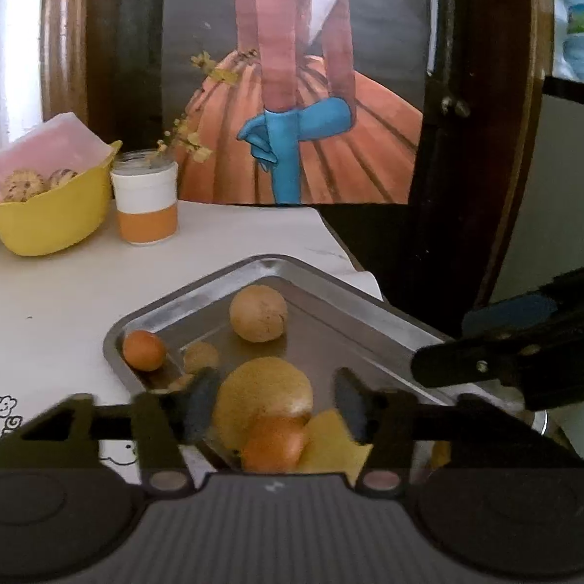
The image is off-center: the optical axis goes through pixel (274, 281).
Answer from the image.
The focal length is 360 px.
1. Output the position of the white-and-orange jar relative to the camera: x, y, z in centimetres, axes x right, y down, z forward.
(-15.0, -12.5, 38.1)
